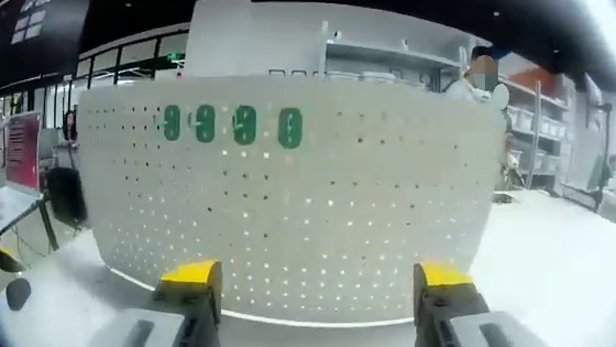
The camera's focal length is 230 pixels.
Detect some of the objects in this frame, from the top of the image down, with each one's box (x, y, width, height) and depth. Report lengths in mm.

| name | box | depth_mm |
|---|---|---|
| gray metal shelf | [319, 40, 142, 53] | 2228 |
| white storage bin | [362, 72, 35, 12] | 1990 |
| white pegboard | [79, 77, 425, 247] | 269 |

